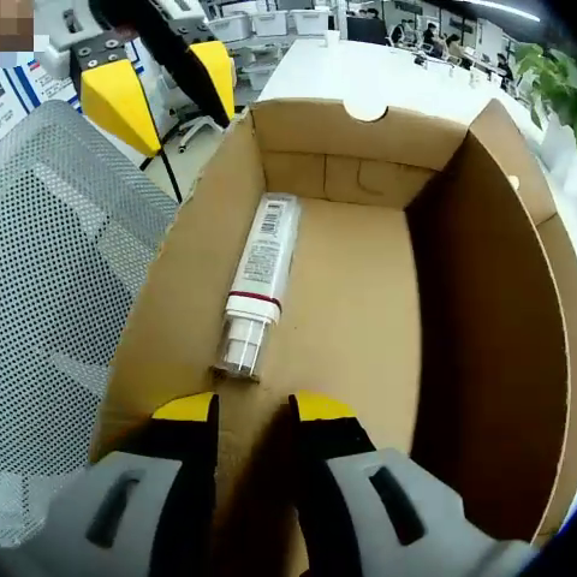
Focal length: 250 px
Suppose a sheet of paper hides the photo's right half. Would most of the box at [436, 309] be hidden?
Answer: Yes.
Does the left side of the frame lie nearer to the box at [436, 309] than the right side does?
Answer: No.
